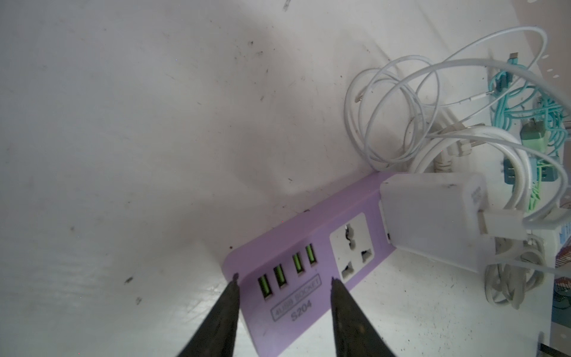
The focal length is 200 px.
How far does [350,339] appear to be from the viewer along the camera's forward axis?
0.223ft

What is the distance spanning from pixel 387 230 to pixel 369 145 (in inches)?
2.87

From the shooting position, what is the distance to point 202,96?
12.1cm

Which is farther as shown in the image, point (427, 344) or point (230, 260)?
point (427, 344)

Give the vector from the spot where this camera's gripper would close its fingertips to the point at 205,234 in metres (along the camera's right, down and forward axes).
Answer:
(-0.046, -0.017, 0.026)

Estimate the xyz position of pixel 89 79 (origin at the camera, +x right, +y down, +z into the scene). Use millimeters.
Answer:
(-94, -43, 97)

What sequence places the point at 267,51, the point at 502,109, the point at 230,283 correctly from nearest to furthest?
1. the point at 230,283
2. the point at 267,51
3. the point at 502,109

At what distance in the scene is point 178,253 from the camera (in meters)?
0.11

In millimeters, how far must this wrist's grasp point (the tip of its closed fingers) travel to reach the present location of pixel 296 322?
34

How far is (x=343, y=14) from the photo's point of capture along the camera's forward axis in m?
0.18

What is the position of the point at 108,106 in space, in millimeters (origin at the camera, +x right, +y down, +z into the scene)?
(-88, -31, 100)

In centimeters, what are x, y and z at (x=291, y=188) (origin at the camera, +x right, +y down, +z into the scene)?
(0.5, 1.0, 14.8)

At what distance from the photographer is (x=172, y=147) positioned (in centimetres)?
11.3

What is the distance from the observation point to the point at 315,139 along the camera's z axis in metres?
0.16

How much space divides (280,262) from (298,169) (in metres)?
0.07

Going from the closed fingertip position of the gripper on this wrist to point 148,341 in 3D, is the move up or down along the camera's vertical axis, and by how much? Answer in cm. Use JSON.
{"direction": "down", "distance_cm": 3.2}

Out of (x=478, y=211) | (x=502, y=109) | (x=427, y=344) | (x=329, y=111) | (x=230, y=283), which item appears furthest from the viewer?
(x=502, y=109)

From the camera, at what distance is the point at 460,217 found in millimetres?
106

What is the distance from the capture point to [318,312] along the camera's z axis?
0.394ft

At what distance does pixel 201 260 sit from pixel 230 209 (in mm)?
32

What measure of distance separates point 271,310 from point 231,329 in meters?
0.03

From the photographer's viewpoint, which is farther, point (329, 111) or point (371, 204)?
point (329, 111)

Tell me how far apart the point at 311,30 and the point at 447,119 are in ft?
0.71

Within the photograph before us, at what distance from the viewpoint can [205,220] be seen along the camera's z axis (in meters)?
0.12

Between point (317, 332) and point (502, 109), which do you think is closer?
point (317, 332)

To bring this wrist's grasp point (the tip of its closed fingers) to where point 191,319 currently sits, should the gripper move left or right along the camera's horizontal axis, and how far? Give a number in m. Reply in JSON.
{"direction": "left", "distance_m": 0.053}

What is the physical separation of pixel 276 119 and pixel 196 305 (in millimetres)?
120
